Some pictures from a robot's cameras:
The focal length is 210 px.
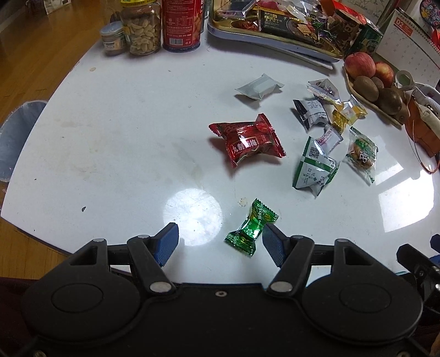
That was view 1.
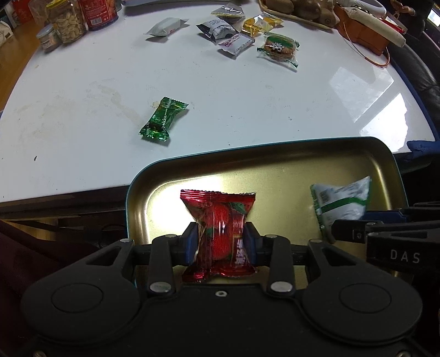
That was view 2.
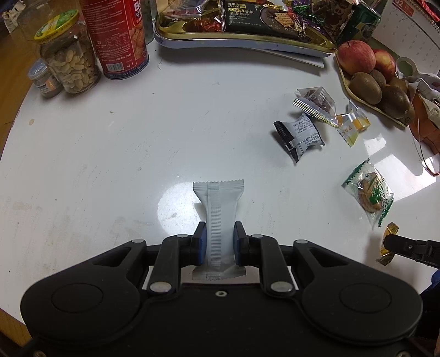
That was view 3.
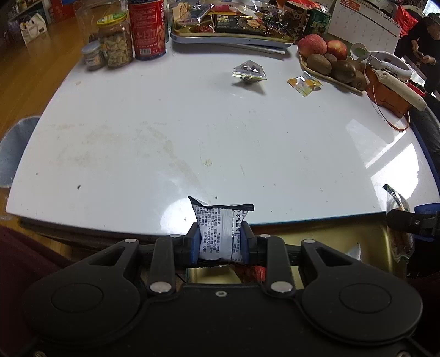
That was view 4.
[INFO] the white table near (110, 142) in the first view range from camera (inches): 9
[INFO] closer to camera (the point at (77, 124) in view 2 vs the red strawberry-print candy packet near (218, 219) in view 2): red strawberry-print candy packet near (218, 219) in view 2
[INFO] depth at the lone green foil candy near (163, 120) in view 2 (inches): 8
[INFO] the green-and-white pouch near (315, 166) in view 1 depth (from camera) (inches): 9
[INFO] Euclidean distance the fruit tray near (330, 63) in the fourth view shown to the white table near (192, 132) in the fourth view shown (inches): 15
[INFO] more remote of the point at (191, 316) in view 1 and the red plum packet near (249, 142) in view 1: red plum packet near (249, 142) in view 1
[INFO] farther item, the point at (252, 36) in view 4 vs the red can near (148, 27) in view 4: point at (252, 36) in view 4
